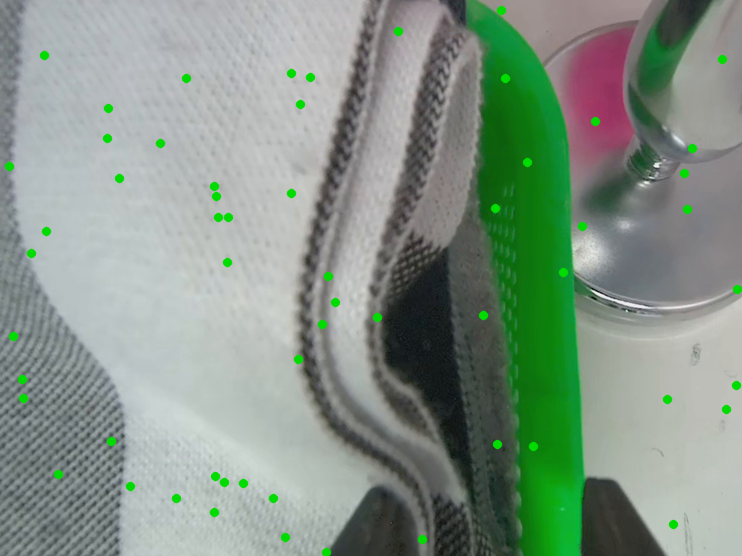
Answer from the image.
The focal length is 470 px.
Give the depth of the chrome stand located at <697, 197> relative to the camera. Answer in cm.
23.9

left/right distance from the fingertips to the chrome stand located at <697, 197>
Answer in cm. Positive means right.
12.2

